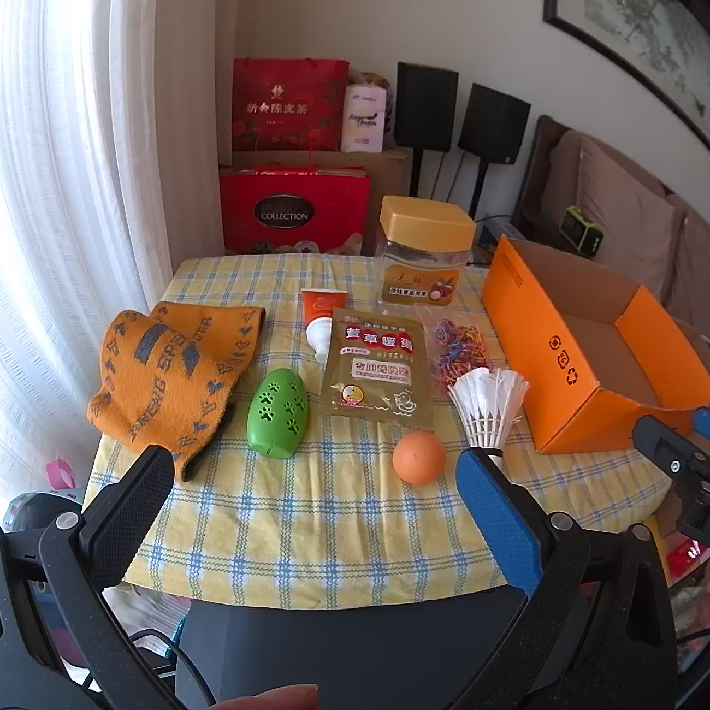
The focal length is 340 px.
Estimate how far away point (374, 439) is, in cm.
25.8
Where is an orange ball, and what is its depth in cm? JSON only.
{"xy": [419, 457], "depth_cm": 21.4}
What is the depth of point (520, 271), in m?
0.30
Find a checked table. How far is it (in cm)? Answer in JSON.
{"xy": [317, 525], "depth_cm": 20.7}
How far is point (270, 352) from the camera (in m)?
0.32
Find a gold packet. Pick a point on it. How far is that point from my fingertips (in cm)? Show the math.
Where the fingertips would meet: at (313, 441), depth ≈ 13.1 cm
Gold packet: at (377, 369), depth ≈ 26.8 cm
Forward = object depth - fingertip depth = 26.8 - 13.1 = 13.7 cm
Right of the fingertips ≈ 5.1 cm
Down from the fingertips ≈ -2.1 cm
Straight-line distance = √(forward² + right² + down²) = √(13.7² + 5.1² + (-2.1)²) = 14.8 cm
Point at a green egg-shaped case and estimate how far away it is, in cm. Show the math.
Pixel: (277, 413)
Opposite edges: (248, 407), (308, 418)
Apparent size = √((308 - 248)² + (418 - 407)²) = 61 px
True size ≈ 4.6 cm
Distance = focal length · true size / apparent size = 340 · 4.6 / 61 = 25.6 cm
